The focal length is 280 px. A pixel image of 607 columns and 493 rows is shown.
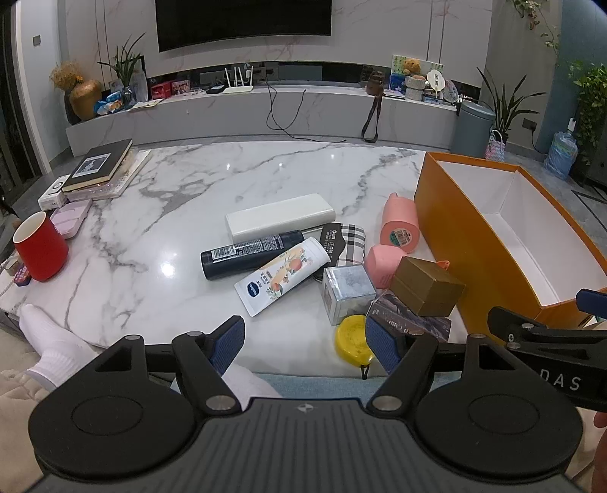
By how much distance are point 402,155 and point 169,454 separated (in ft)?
2.333

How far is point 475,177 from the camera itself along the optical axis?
1.353 feet

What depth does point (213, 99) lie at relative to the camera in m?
1.596

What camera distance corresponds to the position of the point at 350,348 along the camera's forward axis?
0.869 ft

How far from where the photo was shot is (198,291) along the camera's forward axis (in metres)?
0.338

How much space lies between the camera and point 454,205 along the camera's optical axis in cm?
31.9

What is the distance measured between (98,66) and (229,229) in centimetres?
242.5

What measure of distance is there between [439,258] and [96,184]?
666 millimetres

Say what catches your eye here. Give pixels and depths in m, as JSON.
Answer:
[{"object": "marble bench", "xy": [288, 167], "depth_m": 0.575}]

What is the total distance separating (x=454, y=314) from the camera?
0.313 m

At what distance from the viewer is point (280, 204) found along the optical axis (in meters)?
0.421

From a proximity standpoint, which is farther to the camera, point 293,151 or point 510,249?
point 293,151

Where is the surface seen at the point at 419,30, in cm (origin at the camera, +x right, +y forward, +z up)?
(77.3, 136.1, 151.0)

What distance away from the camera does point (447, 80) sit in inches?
62.35

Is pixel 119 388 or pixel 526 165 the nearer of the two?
pixel 119 388

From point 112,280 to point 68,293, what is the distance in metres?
0.087

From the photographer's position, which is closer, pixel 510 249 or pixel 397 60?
pixel 510 249

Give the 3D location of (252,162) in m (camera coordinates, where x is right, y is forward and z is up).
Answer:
(-0.114, 0.593, 0.198)
